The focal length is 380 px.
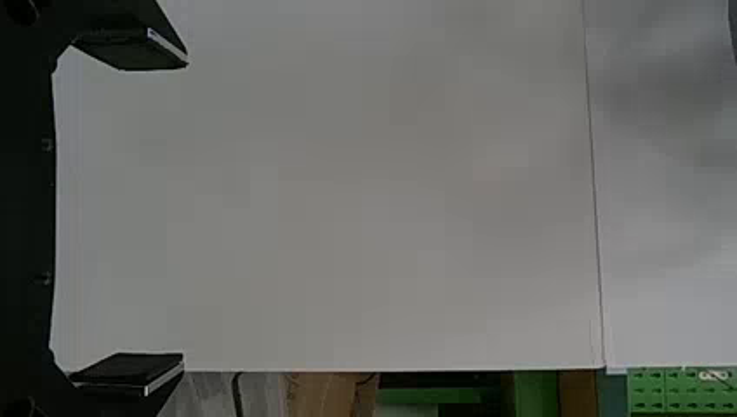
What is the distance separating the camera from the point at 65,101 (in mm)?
460

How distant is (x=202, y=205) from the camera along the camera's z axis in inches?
17.07

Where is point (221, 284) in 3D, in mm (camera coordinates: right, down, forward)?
(-174, 84, 437)

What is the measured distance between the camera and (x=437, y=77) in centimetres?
38.2

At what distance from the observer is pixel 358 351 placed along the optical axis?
41.6 centimetres

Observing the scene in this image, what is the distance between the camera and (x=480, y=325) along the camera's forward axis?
0.393 metres

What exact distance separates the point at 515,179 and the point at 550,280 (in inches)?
4.27

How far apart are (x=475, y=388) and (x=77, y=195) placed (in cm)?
106.8

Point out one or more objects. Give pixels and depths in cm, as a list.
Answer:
- bare white panel [365, 200]: 40.1 cm

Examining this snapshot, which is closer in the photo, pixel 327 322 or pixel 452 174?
pixel 452 174

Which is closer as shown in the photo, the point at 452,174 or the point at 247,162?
the point at 452,174

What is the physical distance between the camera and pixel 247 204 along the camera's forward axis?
0.424 meters

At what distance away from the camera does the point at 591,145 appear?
364 millimetres

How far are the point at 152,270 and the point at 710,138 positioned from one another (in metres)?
0.607

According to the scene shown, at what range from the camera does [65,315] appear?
472mm

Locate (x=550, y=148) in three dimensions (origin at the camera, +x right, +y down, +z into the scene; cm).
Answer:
(17.8, -6.3, 36.9)

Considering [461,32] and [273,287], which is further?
[273,287]

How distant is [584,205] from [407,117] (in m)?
0.197
